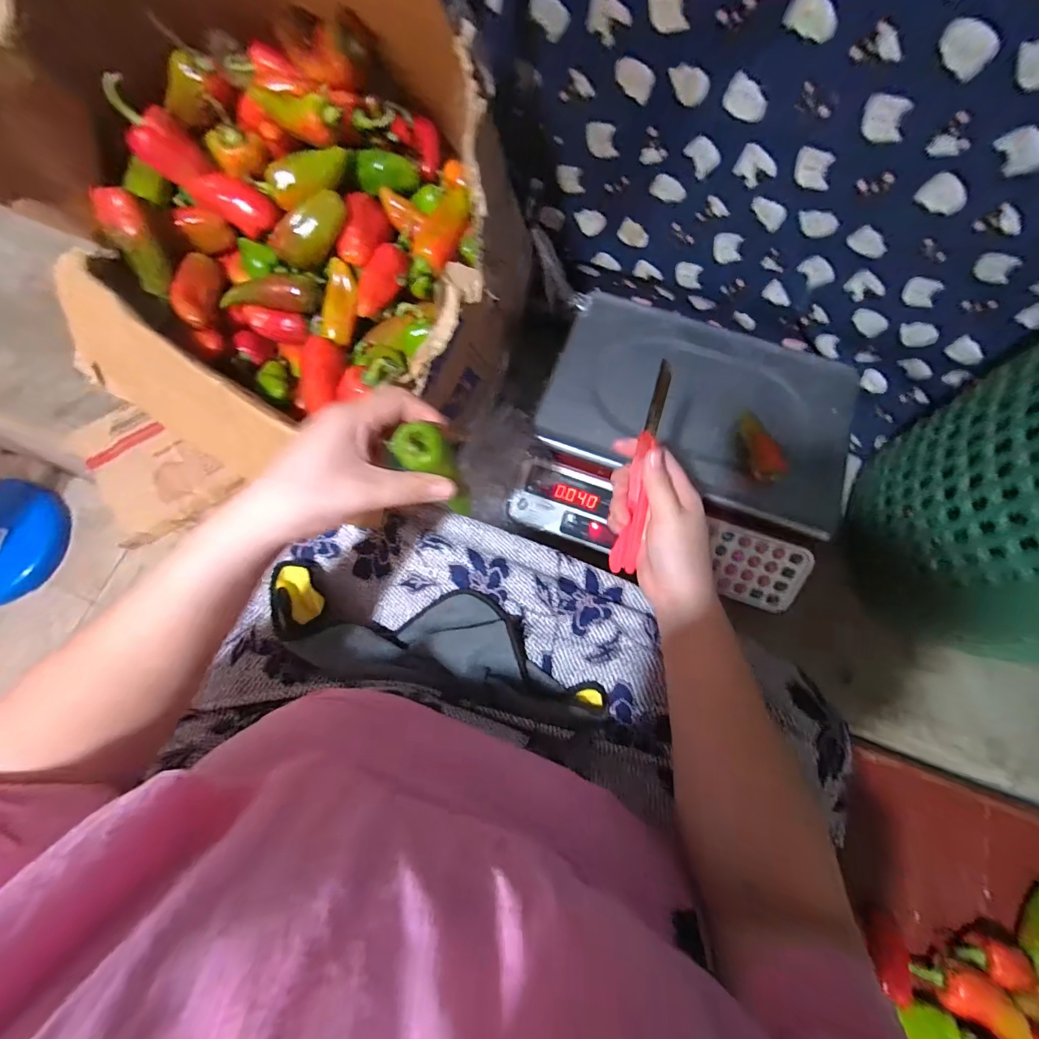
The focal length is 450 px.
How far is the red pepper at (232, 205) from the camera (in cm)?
41.1
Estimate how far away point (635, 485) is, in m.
0.360
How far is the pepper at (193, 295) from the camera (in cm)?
41.2
